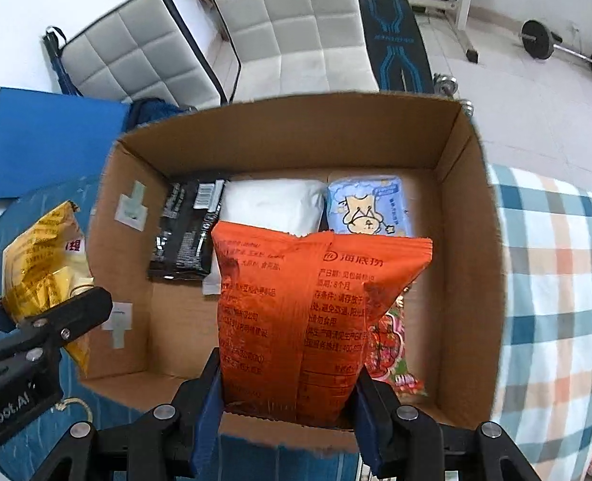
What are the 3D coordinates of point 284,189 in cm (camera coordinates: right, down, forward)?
(-1.0, -4.6, 26.1)

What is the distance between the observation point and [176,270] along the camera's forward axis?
0.29 meters

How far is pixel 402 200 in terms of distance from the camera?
24.8 centimetres

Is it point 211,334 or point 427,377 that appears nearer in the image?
point 427,377

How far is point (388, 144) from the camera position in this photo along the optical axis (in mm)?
259

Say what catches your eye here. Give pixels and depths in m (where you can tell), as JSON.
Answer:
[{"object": "white packet", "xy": [273, 205], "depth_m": 0.256}, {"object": "plaid cloth", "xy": [554, 291]}, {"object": "pale blue packet", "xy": [368, 209], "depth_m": 0.255}, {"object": "cardboard box", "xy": [473, 252], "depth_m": 0.199}, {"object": "black packet", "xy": [187, 229], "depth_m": 0.300}, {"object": "blue mat", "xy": [44, 143]}]

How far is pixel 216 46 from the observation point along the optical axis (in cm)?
151.9

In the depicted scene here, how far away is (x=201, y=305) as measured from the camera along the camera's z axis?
295mm

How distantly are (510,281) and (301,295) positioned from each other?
272 millimetres

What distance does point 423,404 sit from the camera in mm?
226

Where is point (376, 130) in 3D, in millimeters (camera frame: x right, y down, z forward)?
(71, -99, 242)

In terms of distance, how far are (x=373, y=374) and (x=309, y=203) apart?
0.511 ft

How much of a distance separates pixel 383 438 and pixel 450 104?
9.13 inches

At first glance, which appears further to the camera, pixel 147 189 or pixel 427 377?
pixel 147 189

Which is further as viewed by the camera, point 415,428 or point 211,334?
point 211,334

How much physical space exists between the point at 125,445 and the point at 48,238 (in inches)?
4.29

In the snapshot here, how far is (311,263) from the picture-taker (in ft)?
0.28

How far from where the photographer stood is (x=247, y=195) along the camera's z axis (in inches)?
10.37
